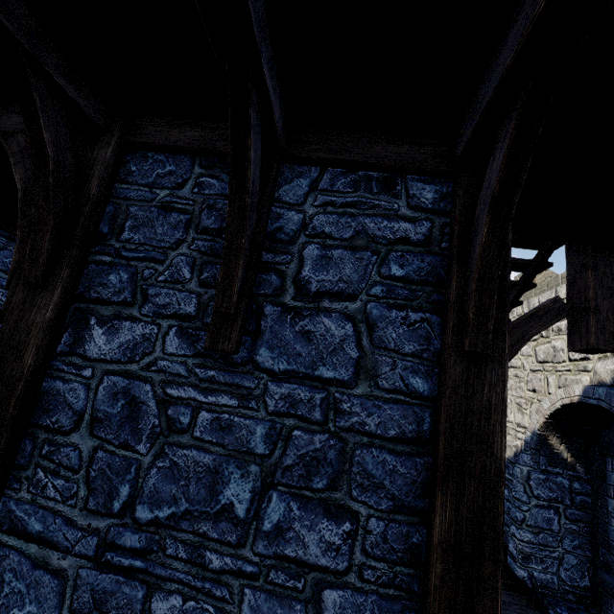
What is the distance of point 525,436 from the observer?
6621 millimetres

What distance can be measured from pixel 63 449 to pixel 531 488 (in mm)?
7918

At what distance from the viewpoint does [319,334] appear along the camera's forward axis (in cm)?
203

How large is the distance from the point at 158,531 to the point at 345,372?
57.8 inches

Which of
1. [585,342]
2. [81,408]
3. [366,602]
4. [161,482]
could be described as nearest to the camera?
[366,602]

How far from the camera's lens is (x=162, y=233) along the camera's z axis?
2.33 meters

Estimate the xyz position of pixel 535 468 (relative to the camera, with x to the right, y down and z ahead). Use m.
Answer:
(4.68, 3.31, 6.28)

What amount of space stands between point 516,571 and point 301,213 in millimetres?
8118

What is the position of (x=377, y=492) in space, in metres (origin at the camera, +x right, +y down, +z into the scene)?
(0.41, 1.08, 1.78)

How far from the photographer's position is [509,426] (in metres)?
7.41

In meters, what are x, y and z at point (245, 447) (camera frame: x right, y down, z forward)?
(-0.38, 0.87, 1.91)

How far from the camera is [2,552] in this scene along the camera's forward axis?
1.89 metres

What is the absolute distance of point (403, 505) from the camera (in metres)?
1.75

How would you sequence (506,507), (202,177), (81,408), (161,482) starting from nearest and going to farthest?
(161,482), (81,408), (202,177), (506,507)

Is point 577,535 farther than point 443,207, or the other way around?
point 577,535

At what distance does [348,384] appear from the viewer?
1.94 metres

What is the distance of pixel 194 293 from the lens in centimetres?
219

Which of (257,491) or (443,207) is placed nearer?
(257,491)

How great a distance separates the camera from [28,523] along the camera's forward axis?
1.91 meters

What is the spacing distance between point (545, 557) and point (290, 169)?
27.4ft

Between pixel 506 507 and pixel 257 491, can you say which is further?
pixel 506 507

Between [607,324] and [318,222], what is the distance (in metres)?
3.05

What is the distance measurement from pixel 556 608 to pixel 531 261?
6.30 metres
